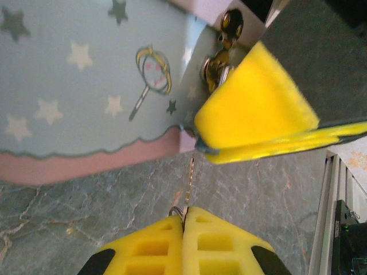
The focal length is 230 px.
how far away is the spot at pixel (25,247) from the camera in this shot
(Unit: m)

0.128

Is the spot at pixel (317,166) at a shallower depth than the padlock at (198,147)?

no

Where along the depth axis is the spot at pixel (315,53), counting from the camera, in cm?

7.5

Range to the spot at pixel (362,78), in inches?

2.8

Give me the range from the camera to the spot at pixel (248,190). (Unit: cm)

28.8

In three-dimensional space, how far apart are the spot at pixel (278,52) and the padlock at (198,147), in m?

0.048

